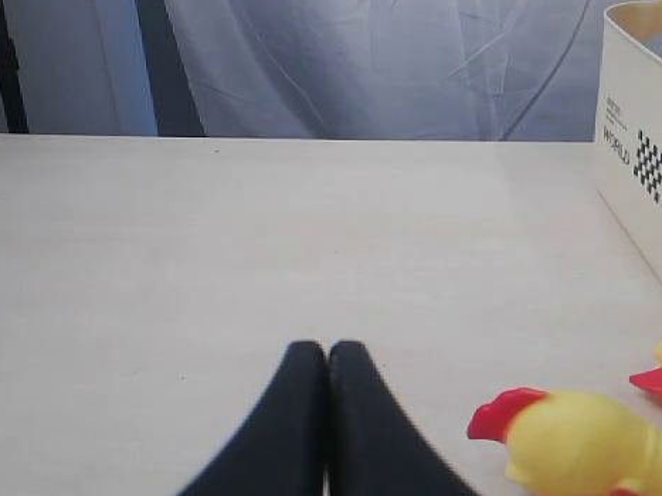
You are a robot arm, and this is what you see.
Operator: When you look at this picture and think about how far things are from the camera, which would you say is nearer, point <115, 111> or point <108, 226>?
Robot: point <108, 226>
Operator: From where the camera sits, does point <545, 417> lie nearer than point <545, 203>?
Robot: Yes.
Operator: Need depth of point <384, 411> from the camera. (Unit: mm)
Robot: 92
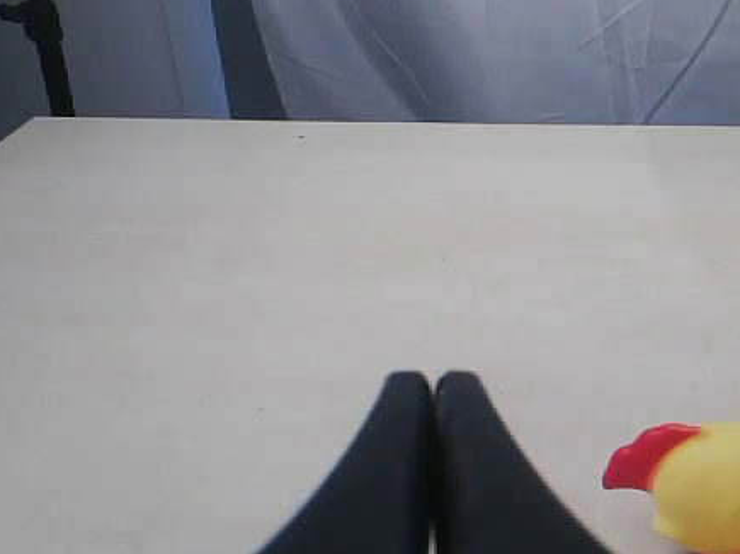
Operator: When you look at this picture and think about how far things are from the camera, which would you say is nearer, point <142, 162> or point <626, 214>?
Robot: point <626, 214>
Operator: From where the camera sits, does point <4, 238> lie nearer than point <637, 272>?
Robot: No.
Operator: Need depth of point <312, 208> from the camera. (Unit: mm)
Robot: 584
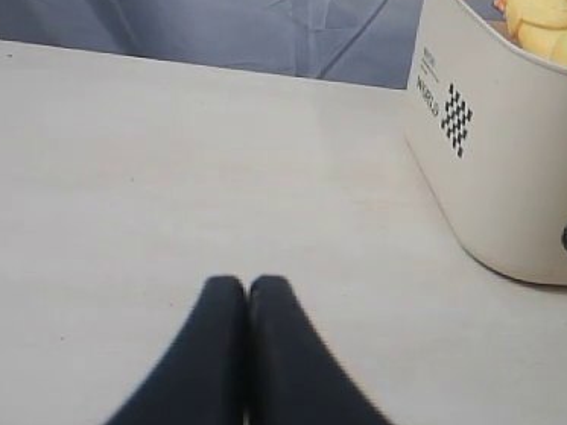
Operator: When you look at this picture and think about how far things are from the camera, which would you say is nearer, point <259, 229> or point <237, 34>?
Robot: point <259, 229>
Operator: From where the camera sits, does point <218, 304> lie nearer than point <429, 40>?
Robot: Yes.
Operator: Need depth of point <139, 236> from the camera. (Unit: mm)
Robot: 460
